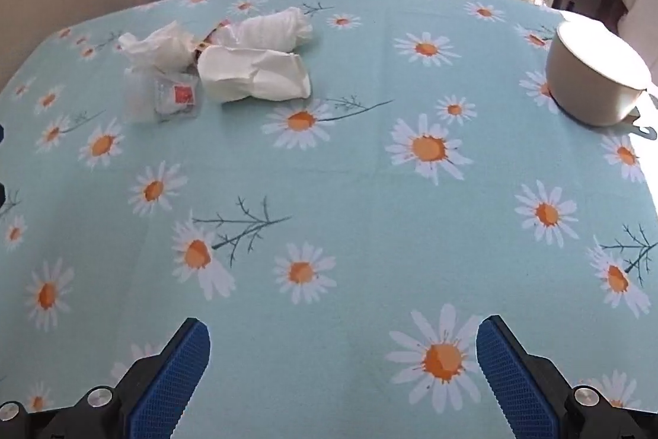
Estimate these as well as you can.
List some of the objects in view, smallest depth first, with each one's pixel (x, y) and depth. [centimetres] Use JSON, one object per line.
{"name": "crumpled white tissue", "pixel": [226, 74], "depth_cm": 27.3}
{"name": "clear plastic packet", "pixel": [152, 94], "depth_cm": 27.7}
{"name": "crumpled white tissue", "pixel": [170, 48], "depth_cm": 29.2}
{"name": "crumpled white tissue", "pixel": [283, 31], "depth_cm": 31.0}

